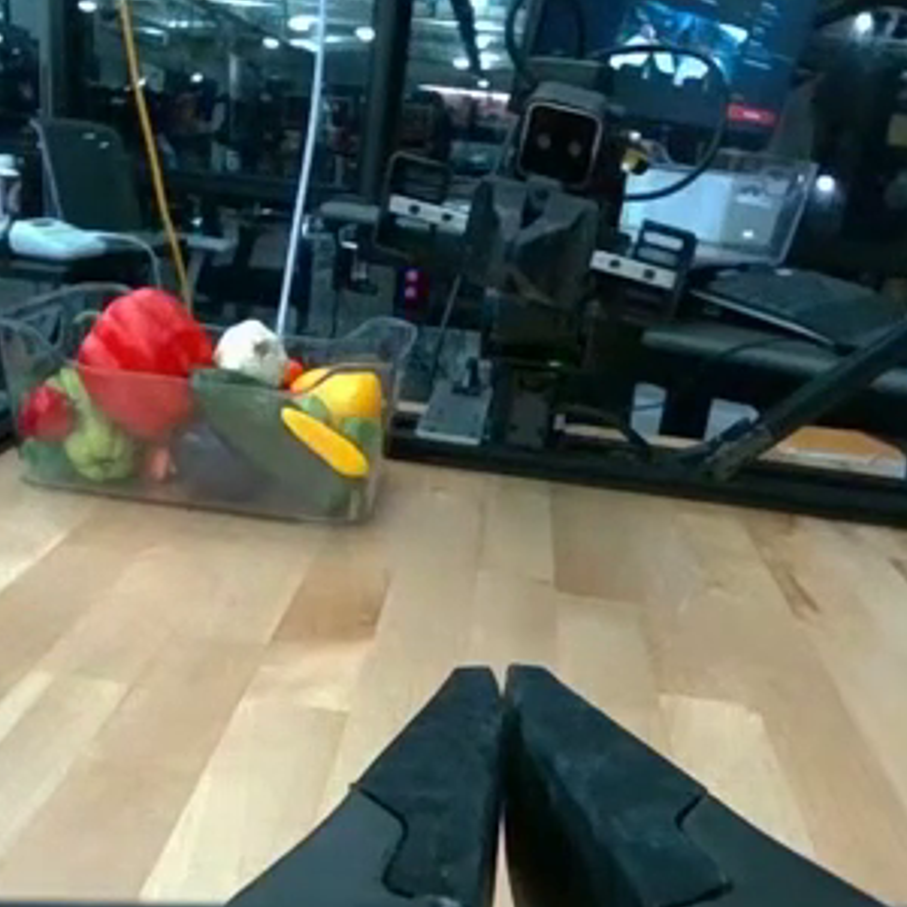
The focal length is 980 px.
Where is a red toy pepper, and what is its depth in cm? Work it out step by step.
Position in the image: (146, 340)
Endpoints: (106, 414), (187, 312)
Size in the image = √((187 − 106)² + (414 − 312)²) = 130 px
Physical size ≈ 8.5 cm
Depth = focal length × physical size / size in the image = 980 × 8.5 / 130 = 64.1 cm
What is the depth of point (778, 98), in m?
1.389
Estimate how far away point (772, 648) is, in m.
0.525
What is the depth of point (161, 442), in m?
0.613
